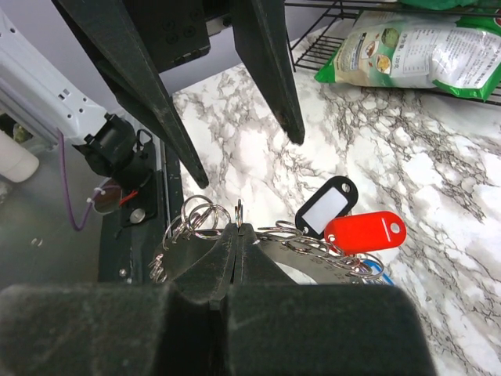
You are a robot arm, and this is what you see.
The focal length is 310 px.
Which way should the black tag @ column 337, row 197 slide to get farther from the centre of the photo, right or left?
=> right
Which half of the frame is the worse place to drop a tool that must not touch the green snack bag @ column 392, row 50, right or left?
=> right
Should the gripper head right in the camera's view if it wants to get sideways closer to the red-tagged key @ column 380, row 230?
=> yes
